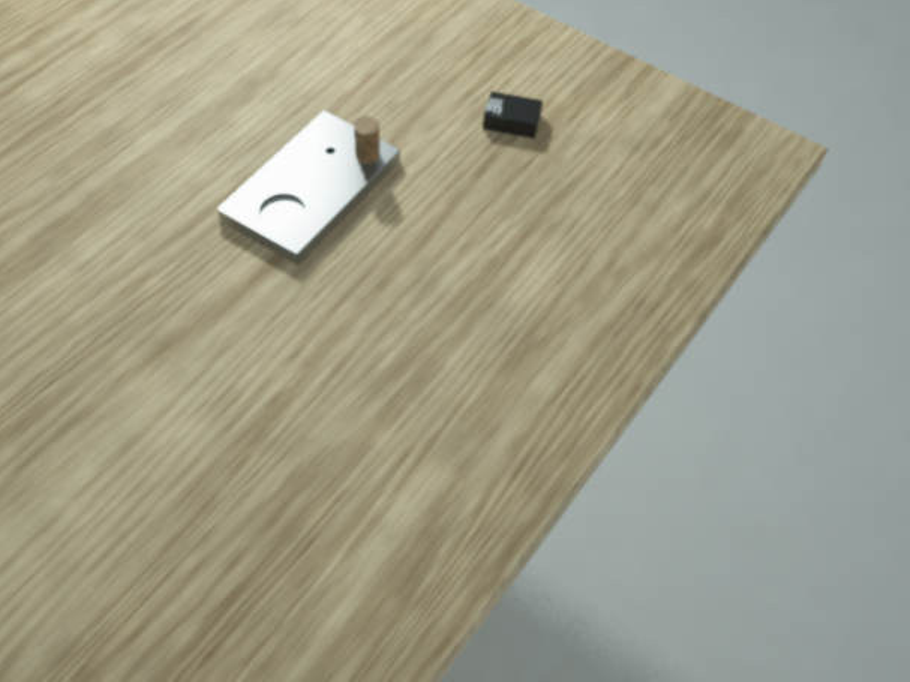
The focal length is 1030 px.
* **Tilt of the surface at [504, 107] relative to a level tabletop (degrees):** 0°
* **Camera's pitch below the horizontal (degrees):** 55°
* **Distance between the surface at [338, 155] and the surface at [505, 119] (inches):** 6.5 in
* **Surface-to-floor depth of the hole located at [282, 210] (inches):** 0.2 in
